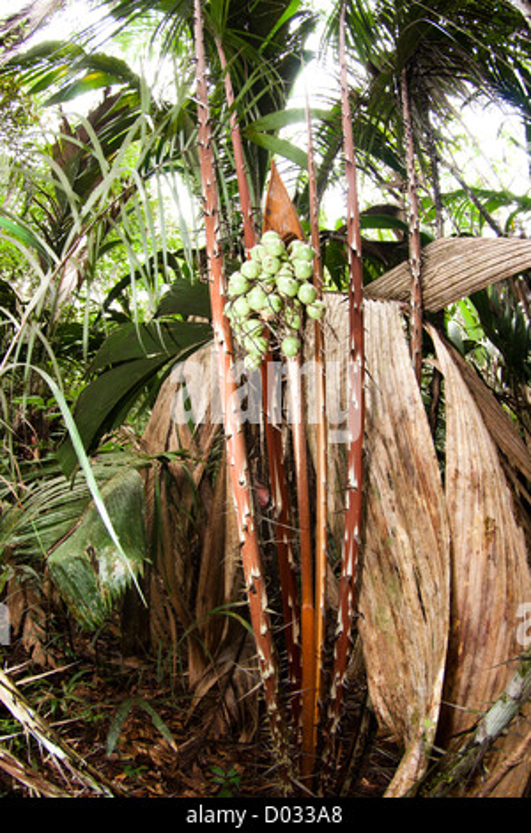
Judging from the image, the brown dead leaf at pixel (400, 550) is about 151 cm long.
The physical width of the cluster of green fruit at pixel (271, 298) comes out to 28 cm.
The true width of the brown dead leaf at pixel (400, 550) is 26 cm.
